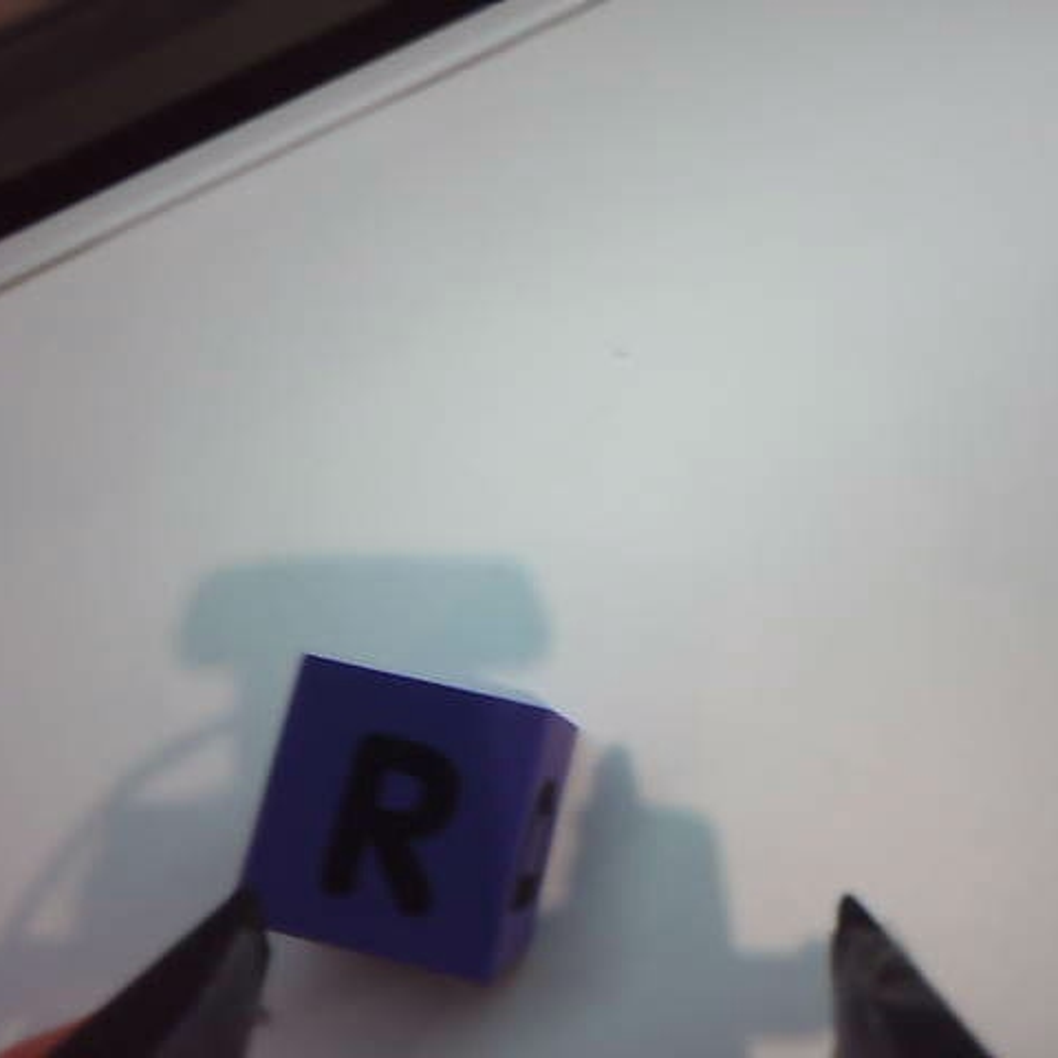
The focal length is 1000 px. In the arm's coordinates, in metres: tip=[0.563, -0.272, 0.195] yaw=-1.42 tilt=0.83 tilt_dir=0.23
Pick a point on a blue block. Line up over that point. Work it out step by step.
Blue block: at (404, 836)
Going straight down, the gripper lands at: (652, 894)
Error right in the picture ≈ -0.043 m
Error up in the picture ≈ 0.011 m
Picture right, in the arm's axes = (cos(yaw), sin(yaw)) = (cos(-1.42), sin(-1.42)) = (0.150, -0.989)
Picture up, in the arm's axes = (-sin(yaw), cos(yaw)) = (0.989, 0.150)
Move = error right × picture right + error up × picture up = -0.043 × (0.150, -0.989) + 0.011 × (0.989, 0.150) = (0.004, 0.044) m
Target = tip + move = (0.563, -0.272) + (0.004, 0.044) = (0.567, -0.228) m
Length of the move = √(0.004² + 0.044²) = 0.044 m
Already lined up (within 0.02 m)? 0.044 ≥ 0.02, so no
